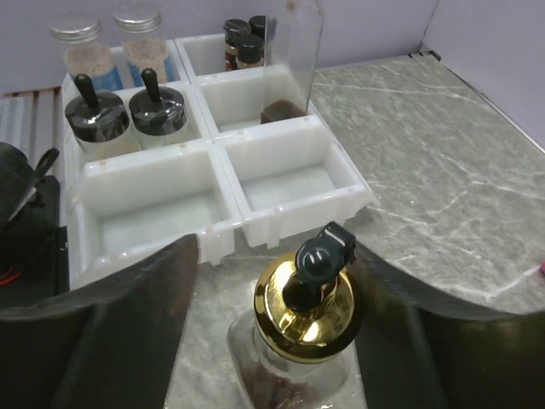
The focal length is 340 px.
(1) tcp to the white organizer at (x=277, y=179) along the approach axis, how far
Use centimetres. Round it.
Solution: 24 centimetres.
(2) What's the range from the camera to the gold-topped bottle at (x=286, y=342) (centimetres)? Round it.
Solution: Somewhere near 10 centimetres.
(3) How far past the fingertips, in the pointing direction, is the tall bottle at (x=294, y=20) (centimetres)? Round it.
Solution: That'd be 31 centimetres.
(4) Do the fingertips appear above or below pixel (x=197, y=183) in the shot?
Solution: The fingertips appear below pixel (x=197, y=183) in the shot.
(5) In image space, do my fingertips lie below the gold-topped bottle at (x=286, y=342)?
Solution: No.
